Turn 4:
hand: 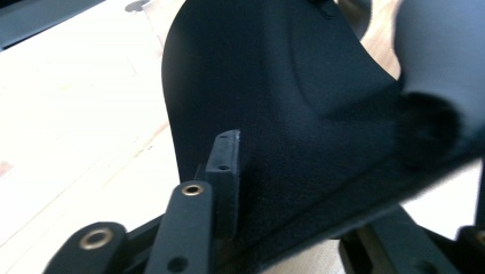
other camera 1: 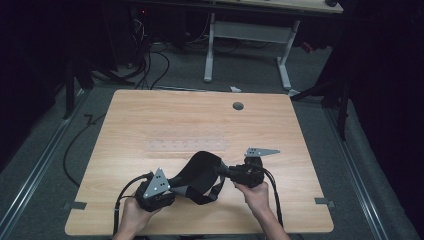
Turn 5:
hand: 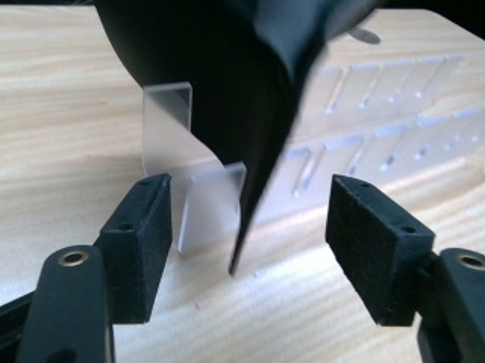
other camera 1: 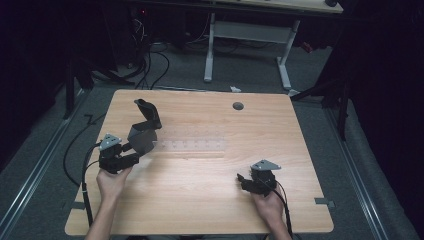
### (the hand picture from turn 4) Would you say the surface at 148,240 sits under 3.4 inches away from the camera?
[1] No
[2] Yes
[2]

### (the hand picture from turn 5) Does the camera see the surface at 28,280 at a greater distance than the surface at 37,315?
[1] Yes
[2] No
[1]

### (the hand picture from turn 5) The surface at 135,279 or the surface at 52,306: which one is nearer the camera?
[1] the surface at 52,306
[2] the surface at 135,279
[1]

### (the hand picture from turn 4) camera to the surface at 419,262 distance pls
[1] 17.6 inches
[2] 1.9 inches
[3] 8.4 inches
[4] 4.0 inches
[2]

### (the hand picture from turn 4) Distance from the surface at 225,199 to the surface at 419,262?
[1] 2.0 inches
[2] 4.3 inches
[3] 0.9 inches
[1]

